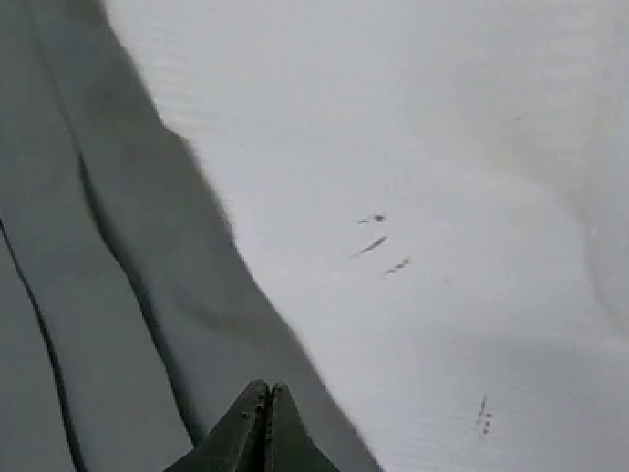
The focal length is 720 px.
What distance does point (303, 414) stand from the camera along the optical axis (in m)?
0.305

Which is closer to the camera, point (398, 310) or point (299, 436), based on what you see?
point (299, 436)

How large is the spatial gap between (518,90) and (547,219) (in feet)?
0.183

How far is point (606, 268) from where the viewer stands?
30.8cm

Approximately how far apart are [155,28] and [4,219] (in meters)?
0.104

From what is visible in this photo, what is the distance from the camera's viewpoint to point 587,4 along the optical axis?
1.020ft

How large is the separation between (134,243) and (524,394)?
180mm

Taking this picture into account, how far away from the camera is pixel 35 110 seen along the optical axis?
12.11 inches

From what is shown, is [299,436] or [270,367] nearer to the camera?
[299,436]

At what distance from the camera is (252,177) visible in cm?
30.8

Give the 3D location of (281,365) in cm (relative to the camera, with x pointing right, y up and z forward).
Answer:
(-1.4, -5.6, 30.6)

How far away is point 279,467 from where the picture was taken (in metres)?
0.094

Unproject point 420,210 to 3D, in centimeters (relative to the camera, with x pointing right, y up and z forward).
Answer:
(4.5, 1.0, 30.8)

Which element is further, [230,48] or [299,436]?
[230,48]

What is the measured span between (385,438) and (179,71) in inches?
7.09

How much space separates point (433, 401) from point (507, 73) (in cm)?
14.3

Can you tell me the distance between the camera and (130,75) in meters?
0.309

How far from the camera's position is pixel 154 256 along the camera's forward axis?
306 mm

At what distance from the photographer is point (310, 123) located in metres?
0.309

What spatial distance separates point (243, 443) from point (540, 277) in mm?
230

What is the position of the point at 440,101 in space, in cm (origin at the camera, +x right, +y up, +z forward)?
(5.3, 5.6, 30.9)
